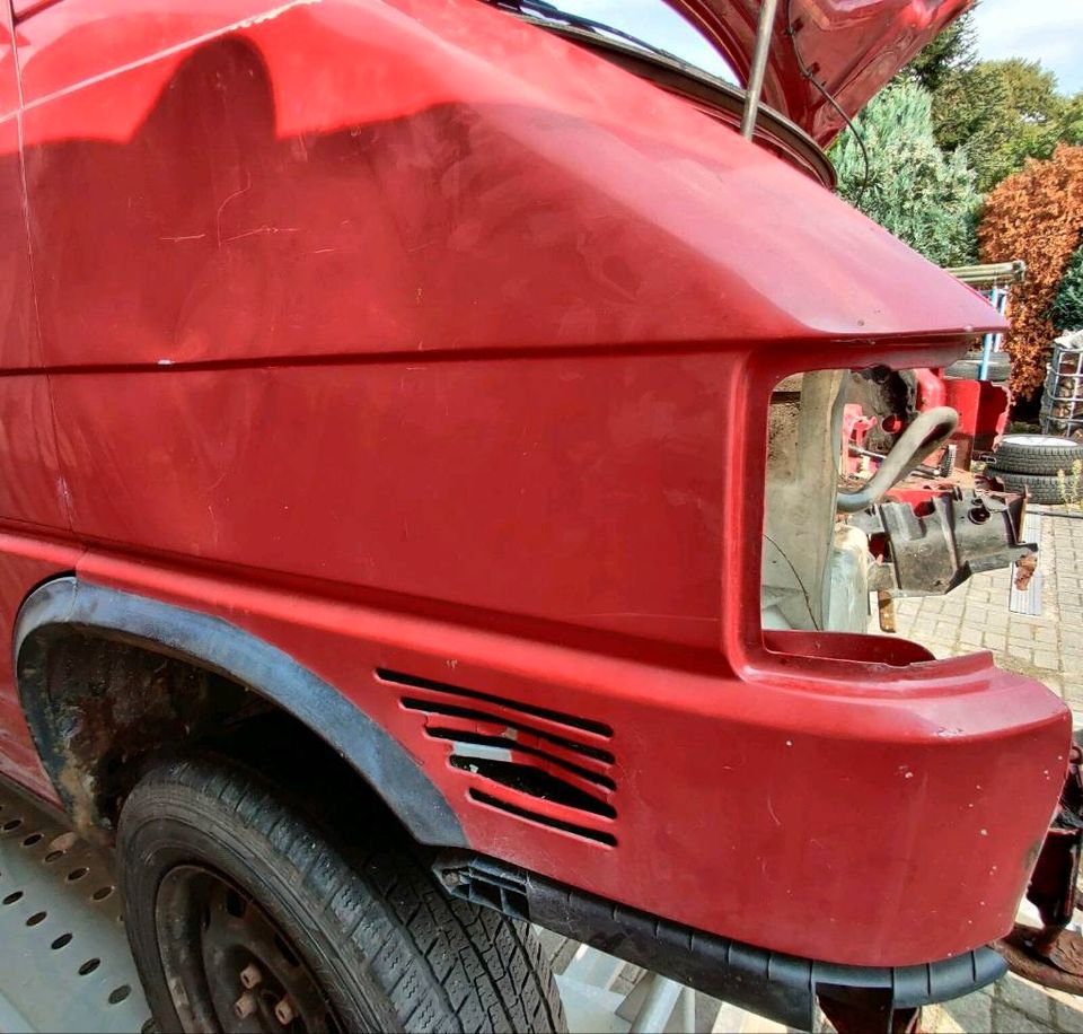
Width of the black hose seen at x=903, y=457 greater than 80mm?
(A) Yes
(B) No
(B)
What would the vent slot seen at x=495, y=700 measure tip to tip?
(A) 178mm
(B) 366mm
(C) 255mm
(C)
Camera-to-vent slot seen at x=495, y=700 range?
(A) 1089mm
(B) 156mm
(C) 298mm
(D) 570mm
(A)
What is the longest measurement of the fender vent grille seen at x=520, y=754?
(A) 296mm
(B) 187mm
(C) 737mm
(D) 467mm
(A)
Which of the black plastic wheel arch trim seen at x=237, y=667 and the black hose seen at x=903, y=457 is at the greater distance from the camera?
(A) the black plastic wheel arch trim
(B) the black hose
(B)
